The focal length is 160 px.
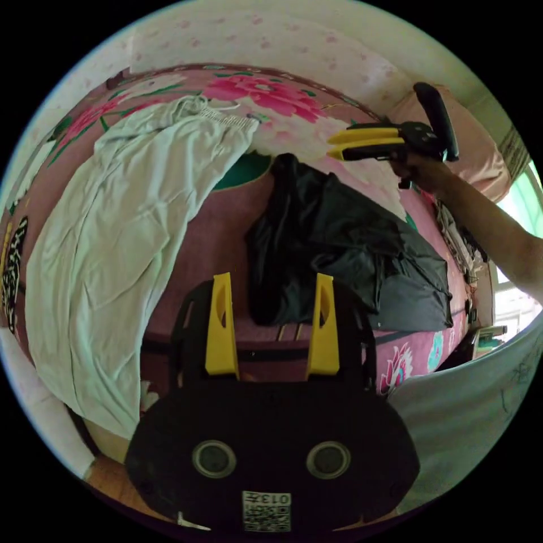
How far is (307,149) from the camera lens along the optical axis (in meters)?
0.310

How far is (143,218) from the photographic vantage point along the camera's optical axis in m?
0.157

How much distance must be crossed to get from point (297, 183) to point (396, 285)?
0.272 metres

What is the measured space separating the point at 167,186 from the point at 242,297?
0.194 m

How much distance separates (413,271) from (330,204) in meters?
0.287

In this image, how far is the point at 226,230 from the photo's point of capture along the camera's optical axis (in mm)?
201

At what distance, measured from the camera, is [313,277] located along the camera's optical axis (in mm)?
204

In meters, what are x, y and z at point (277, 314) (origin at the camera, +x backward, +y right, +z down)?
(-0.172, 0.003, 0.043)

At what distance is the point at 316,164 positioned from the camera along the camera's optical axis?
0.299 metres

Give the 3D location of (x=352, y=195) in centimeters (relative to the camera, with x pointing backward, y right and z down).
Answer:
(-28.5, 16.1, -16.5)

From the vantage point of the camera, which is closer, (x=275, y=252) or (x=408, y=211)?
(x=275, y=252)

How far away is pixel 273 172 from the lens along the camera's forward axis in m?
0.246

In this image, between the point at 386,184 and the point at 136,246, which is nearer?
the point at 136,246

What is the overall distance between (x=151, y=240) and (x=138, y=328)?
10.4 cm

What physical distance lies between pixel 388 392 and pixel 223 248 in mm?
415

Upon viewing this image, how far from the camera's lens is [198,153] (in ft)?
0.693

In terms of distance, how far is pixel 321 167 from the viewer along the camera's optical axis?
0.301 m

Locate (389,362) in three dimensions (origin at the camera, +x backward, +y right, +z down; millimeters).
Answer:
(-239, 228, 172)

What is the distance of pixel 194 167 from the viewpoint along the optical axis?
8.06 inches

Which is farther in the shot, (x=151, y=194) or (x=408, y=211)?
(x=408, y=211)

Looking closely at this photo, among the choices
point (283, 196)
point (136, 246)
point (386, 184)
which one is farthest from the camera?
point (386, 184)

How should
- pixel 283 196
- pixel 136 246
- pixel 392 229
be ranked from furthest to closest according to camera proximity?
pixel 392 229 → pixel 283 196 → pixel 136 246

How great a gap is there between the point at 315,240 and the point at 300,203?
6.2 cm
